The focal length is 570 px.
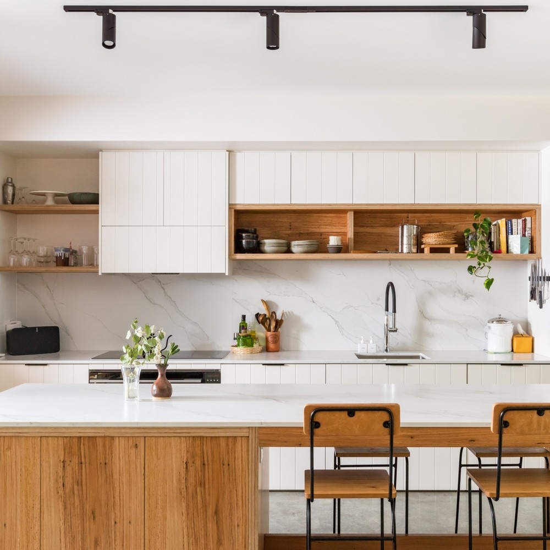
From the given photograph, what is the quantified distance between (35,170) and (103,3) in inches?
88.3

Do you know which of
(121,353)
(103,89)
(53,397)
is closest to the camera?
(53,397)

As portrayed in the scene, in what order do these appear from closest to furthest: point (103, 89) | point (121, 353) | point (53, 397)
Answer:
point (53, 397) → point (103, 89) → point (121, 353)

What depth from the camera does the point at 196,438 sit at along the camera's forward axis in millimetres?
2242

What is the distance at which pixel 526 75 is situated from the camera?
3.44m

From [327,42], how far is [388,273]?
2.07m

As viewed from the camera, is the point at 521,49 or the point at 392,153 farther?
the point at 392,153

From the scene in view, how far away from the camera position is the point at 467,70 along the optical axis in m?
3.36

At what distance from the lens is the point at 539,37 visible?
2.89 m

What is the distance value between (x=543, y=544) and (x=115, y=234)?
3.22m

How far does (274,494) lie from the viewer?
386 centimetres

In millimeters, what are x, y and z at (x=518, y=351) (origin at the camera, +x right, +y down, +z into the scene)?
(1823, 575, 4234)

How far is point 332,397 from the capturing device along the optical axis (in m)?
2.57

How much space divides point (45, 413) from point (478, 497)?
9.39ft

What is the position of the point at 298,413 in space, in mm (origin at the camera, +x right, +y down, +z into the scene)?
(97, 559, 2283)

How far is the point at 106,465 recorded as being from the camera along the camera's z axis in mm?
2252

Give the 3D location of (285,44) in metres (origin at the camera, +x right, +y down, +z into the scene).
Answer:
(0.06, -1.21, 2.97)

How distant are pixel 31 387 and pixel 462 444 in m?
2.09

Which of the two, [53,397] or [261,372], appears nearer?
[53,397]

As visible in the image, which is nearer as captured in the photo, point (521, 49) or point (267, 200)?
point (521, 49)

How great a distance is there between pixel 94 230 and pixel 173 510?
110 inches

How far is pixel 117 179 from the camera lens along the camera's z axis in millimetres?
4090

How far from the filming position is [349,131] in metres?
3.86
